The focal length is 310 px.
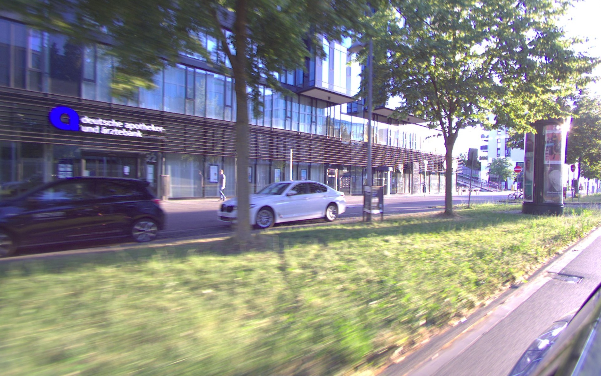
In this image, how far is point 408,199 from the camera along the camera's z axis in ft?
78.9

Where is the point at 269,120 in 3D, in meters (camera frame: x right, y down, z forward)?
(-2.05, -4.61, 23.17)

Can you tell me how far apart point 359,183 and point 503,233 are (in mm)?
22152

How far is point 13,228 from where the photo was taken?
5.55m

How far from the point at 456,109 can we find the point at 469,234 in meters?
7.04

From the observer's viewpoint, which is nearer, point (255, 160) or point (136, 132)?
point (136, 132)

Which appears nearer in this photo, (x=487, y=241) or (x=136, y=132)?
(x=487, y=241)

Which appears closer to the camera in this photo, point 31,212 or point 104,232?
point 31,212

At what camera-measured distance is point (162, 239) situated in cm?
748

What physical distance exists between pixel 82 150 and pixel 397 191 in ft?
94.6

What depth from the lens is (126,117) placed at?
17.0m

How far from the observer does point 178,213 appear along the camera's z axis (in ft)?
41.6

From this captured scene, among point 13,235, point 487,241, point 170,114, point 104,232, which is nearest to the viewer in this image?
point 13,235

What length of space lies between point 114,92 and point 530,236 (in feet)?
29.5

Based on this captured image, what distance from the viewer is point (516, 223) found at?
34.7 ft

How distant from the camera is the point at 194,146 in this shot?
1960 centimetres

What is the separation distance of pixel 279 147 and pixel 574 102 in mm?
23490

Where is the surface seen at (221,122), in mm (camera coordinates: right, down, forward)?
(-4856, -3853, 20008)

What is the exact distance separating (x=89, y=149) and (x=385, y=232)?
552 inches

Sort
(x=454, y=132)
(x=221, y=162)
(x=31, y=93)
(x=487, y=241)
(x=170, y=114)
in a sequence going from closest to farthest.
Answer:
(x=487, y=241)
(x=454, y=132)
(x=31, y=93)
(x=170, y=114)
(x=221, y=162)

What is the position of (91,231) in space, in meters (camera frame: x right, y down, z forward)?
(-4.12, 0.90, 6.26)

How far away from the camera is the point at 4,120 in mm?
16299

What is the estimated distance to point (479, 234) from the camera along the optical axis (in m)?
8.30
